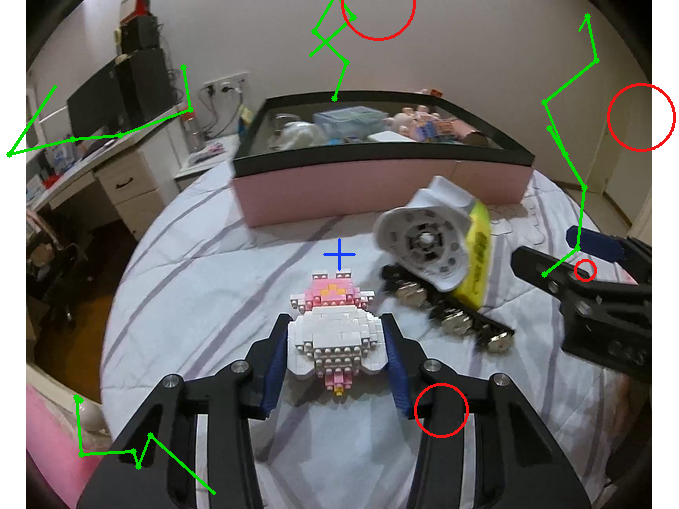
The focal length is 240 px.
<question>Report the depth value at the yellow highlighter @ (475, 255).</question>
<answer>0.136 meters</answer>
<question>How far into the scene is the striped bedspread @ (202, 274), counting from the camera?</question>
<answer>0.150 meters</answer>
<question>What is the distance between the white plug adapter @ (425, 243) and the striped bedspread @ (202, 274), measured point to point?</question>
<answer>0.144 meters</answer>
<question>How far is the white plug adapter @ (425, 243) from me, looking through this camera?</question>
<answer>0.121 meters</answer>
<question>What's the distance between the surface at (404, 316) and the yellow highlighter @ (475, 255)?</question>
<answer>0.064 meters</answer>
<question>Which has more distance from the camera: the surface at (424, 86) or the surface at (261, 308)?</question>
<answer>the surface at (424, 86)</answer>
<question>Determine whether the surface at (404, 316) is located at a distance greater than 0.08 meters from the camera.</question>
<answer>yes</answer>
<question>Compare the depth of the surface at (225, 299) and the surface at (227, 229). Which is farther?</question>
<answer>the surface at (227, 229)</answer>
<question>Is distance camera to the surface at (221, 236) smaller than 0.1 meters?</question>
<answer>no</answer>
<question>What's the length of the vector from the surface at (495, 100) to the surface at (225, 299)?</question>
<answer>1.822 meters</answer>
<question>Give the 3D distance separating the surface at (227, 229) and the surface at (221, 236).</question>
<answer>0.009 meters</answer>
